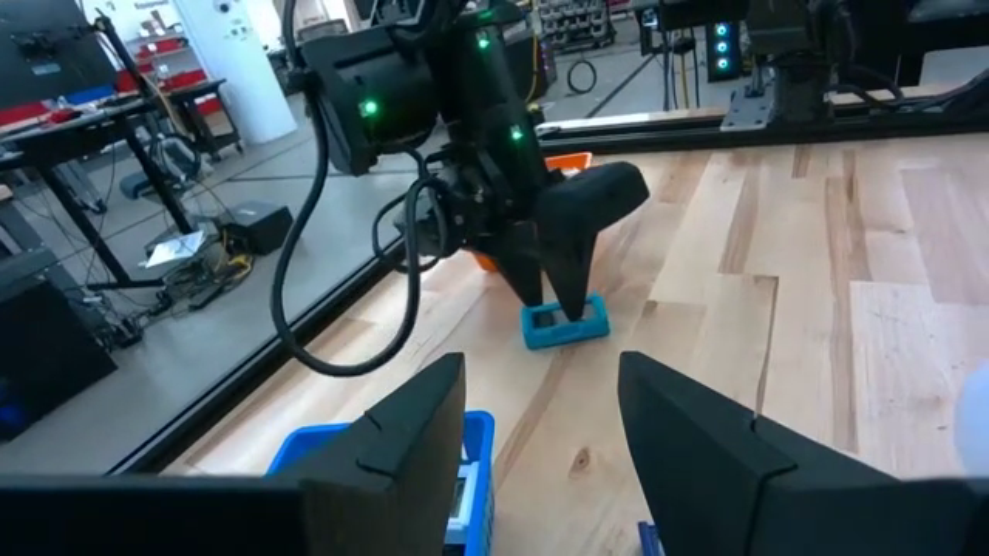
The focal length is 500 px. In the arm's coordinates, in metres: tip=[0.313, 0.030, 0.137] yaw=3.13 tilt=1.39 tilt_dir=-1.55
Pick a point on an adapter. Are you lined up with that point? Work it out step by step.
Adapter: at (564, 322)
Where the gripper would land, going straight down: below the image
Gap right in the image ≈ 0.006 m
Gap up in the image ≈ 0.218 m
Image right, in the arm's axes = (cos(yaw), sin(yaw)) = (cos(3.13), sin(3.13)) = (-1.000, 0.012)
Image up, in the arm's axes = (-sin(yaw), cos(yaw)) = (-0.012, -1.000)
Move = gap right × image right + gap up × image up = 0.006 × (-1.000, 0.012) + 0.218 × (-0.012, -1.000) = (-0.009, -0.218) m
Goal = tip + move = (0.313, 0.030) + (-0.009, -0.218) = (0.304, -0.188) m
Distance to move = √((-0.009)² + (-0.218)²) = 0.218 m
Lined up (within 0.02 m)? 0.218 ≥ 0.02, so no
